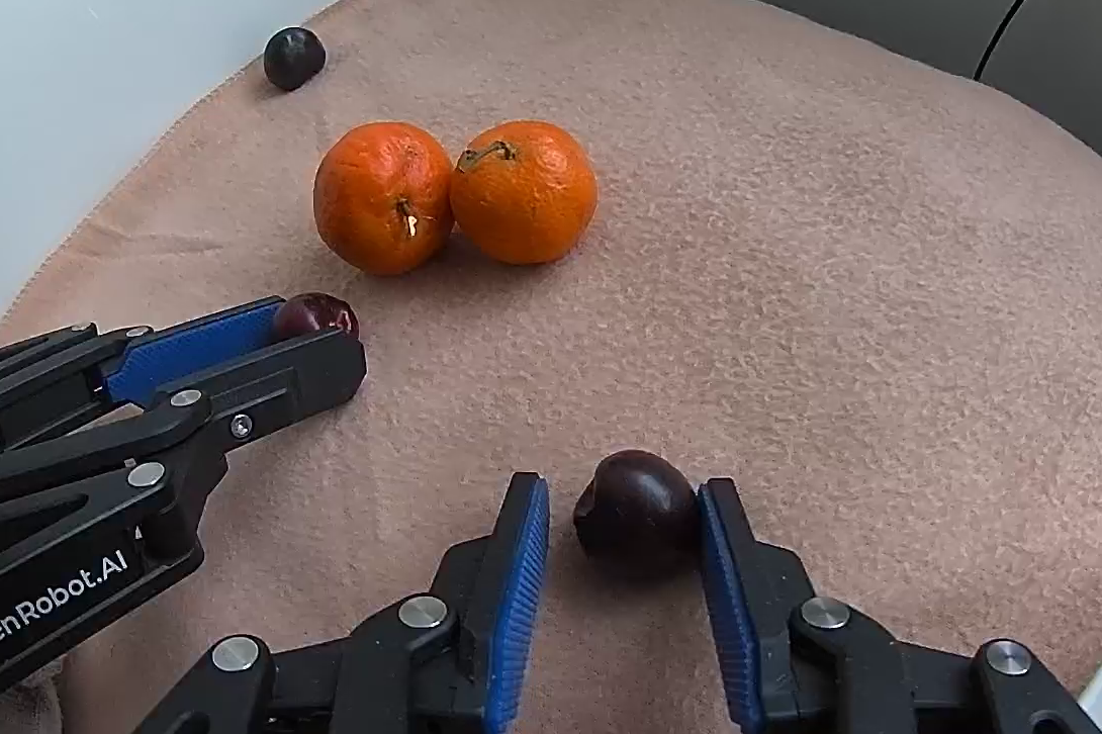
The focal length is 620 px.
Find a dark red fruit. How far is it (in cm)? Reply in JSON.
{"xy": [636, 518], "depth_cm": 10.8}
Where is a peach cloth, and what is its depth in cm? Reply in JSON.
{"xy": [967, 371], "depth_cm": 13.0}
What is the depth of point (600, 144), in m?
0.18
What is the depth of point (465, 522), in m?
0.13
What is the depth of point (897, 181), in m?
0.16
